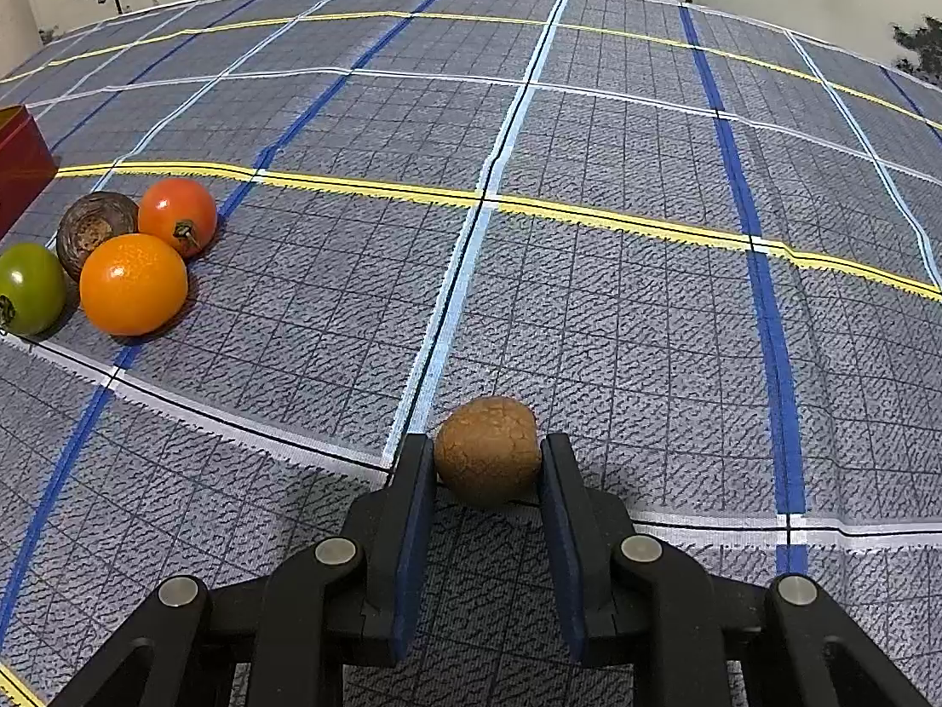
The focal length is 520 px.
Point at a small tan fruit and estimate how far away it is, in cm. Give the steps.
Pixel: (485, 444)
Opposite edges: (479, 398), (494, 505)
Size in the image = sqrt((494 - 479)^2 + (505 - 398)^2) = 108 px
Physical size ≈ 2.4 cm
Depth = focal length * physical size / size in the image = 520 * 2.4 / 108 = 11.6 cm
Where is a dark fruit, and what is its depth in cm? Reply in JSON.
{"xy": [97, 216], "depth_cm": 16.1}
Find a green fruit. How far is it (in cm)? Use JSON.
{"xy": [36, 301], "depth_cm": 14.2}
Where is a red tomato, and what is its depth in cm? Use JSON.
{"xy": [178, 213], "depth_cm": 16.2}
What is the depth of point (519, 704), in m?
0.09
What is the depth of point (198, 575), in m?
0.11
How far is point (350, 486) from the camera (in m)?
0.12
